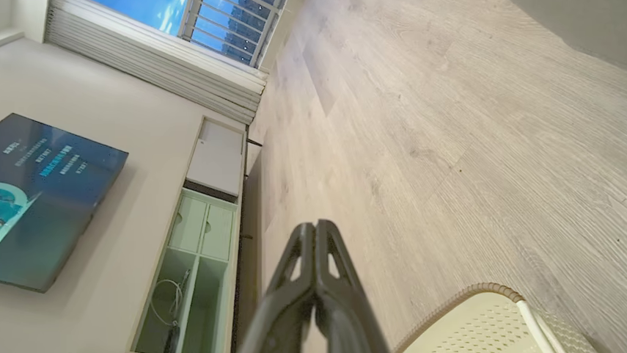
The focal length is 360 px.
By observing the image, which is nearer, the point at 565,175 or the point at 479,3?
the point at 565,175

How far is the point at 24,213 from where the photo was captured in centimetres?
176.6

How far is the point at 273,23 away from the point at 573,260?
3.967m

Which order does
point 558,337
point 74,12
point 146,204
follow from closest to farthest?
point 558,337 < point 146,204 < point 74,12

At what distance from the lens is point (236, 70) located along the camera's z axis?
3.842 metres

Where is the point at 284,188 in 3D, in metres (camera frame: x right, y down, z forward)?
(-0.161, 0.068, 2.013)

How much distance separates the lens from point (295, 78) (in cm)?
267.3

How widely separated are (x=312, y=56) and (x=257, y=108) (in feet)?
5.338

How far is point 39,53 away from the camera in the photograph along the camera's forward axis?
3.307m

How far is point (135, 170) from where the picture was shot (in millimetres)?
2539

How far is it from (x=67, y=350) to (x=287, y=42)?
3011mm

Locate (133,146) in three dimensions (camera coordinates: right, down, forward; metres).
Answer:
(-1.369, -0.227, 2.774)

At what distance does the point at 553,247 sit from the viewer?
1.799 ft

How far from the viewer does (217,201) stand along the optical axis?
6.829 ft

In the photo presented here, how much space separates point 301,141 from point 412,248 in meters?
1.252

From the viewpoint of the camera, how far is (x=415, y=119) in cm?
101.8

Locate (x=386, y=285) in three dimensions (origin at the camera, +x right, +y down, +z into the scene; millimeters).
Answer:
(178, 266, 886)

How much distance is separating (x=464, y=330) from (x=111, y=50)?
4.040 meters

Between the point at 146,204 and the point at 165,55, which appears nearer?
the point at 146,204

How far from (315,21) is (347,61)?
113.6 cm

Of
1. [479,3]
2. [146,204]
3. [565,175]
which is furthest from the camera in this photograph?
[146,204]

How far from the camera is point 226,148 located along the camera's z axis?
2.566 meters

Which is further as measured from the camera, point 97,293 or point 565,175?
point 97,293
